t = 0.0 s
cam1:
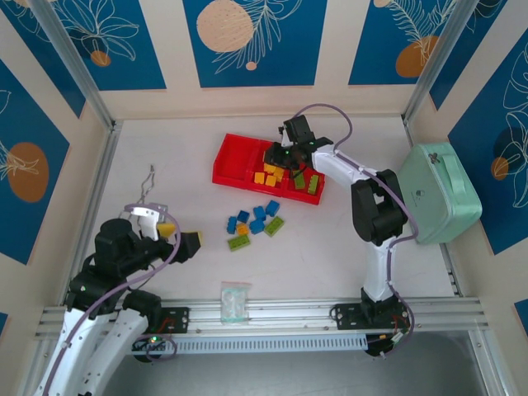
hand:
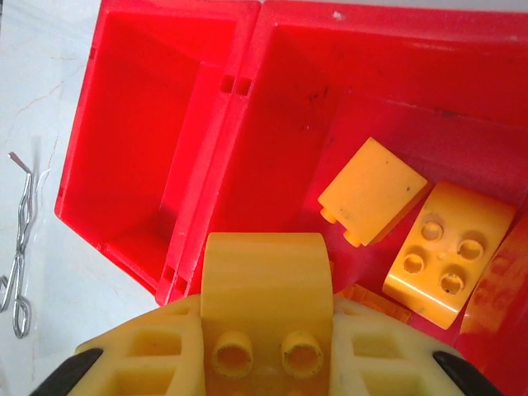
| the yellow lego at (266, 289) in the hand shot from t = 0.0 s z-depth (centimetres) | 7.4 |
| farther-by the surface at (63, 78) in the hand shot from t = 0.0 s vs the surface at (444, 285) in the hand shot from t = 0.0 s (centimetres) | 23.7 |
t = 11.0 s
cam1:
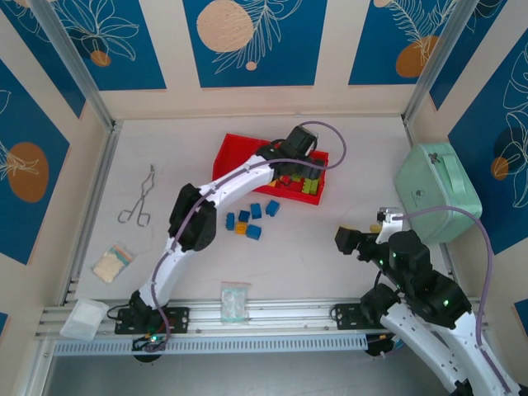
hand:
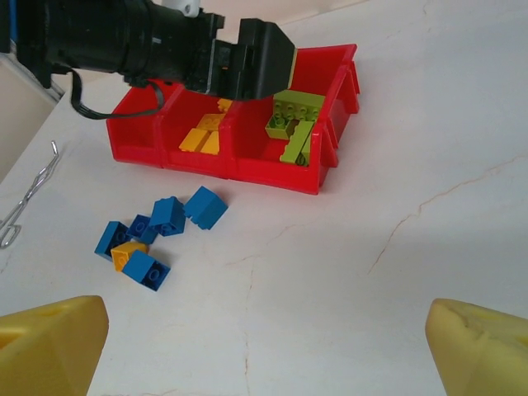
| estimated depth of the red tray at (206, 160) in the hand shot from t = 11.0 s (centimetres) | 42.0 |
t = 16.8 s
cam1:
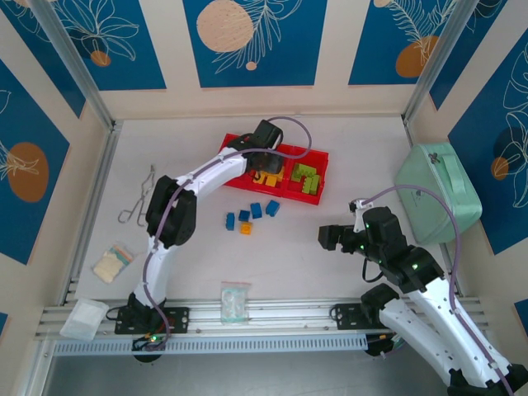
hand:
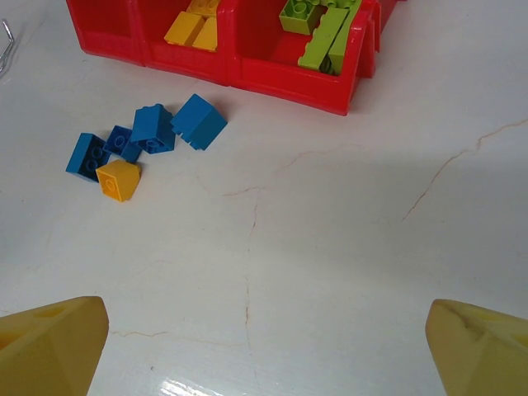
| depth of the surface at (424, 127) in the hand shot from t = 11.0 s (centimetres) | 37.1 |
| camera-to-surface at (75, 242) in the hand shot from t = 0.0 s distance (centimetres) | 34.7 |
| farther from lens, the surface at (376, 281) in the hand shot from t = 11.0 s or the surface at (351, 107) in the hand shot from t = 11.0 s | surface at (351, 107) in the hand shot from t = 11.0 s |
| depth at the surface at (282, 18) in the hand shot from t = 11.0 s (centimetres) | 63.2 |
